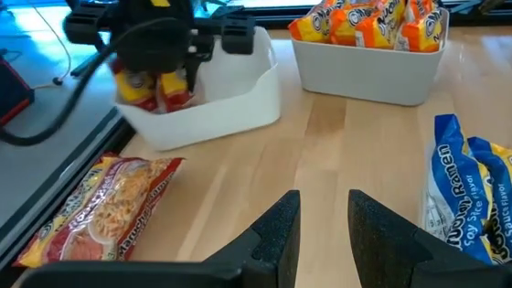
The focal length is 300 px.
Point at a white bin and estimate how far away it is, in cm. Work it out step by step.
Pixel: (367, 73)
Edges: (302, 83), (441, 54)
Size in pixels = √((441 − 302)² + (83 − 54)²) = 142 px
Physical size ≈ 18.4 cm
Distance from the camera = focal length × physical size / size in pixels = 300 × 18.4 / 142 = 38.9 cm
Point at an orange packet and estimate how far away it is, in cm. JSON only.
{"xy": [309, 26], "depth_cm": 38.3}
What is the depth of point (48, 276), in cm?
3.6
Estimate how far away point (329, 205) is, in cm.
30.1
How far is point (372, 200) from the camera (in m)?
0.096
